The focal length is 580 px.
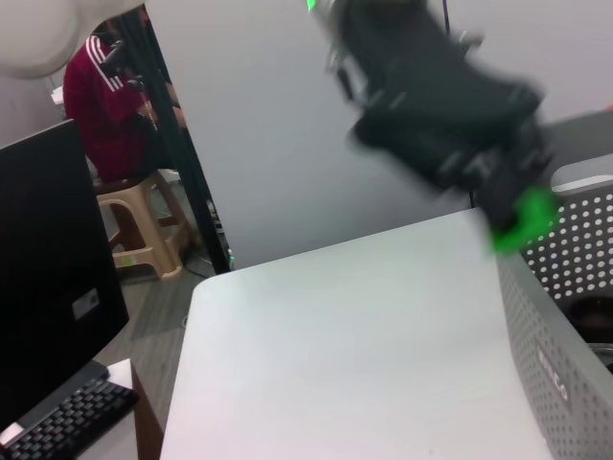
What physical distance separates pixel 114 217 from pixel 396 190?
1.94 m

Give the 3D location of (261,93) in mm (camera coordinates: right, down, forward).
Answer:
(-70, -192, 795)

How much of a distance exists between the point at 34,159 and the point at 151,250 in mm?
1704

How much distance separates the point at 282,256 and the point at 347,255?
0.18 m

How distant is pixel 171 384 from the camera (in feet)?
5.92

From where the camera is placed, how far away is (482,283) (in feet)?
2.04

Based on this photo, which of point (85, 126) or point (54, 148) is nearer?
point (54, 148)

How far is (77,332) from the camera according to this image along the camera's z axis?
866 mm

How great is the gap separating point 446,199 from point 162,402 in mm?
1206

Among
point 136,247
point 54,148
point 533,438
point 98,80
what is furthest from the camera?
point 136,247

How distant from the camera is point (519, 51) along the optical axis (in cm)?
80.2

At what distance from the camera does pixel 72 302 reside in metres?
0.85

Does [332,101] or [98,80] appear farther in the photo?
[98,80]

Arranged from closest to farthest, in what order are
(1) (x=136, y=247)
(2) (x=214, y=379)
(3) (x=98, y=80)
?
(2) (x=214, y=379)
(3) (x=98, y=80)
(1) (x=136, y=247)

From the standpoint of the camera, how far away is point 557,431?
0.37 meters

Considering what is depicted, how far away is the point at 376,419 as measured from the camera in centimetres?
49.0

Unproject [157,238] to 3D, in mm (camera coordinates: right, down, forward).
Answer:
(-641, 18, 2411)

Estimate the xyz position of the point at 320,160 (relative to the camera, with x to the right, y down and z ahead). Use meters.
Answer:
(0.012, -0.107, 0.848)

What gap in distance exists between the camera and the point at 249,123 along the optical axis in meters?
0.81

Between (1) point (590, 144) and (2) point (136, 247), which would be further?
(2) point (136, 247)

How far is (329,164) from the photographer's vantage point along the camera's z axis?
85.2cm

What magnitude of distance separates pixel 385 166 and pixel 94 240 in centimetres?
44.7

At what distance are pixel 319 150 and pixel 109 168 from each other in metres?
1.71
